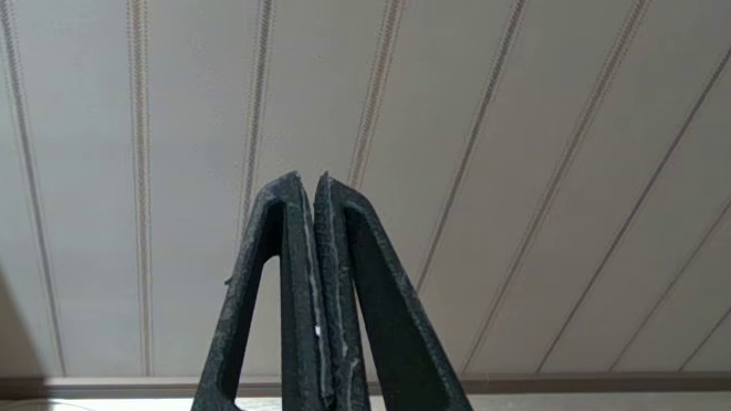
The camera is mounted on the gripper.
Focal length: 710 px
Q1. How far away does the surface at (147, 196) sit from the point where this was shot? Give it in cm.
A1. about 89.4 centimetres

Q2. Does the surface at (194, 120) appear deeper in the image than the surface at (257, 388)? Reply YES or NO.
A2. NO

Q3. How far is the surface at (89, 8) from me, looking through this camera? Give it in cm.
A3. about 70.4 centimetres

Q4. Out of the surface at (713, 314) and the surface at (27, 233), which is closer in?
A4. the surface at (27, 233)

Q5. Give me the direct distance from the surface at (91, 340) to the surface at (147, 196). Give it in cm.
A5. about 33.6 centimetres

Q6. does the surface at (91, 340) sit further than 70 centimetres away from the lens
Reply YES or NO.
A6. YES

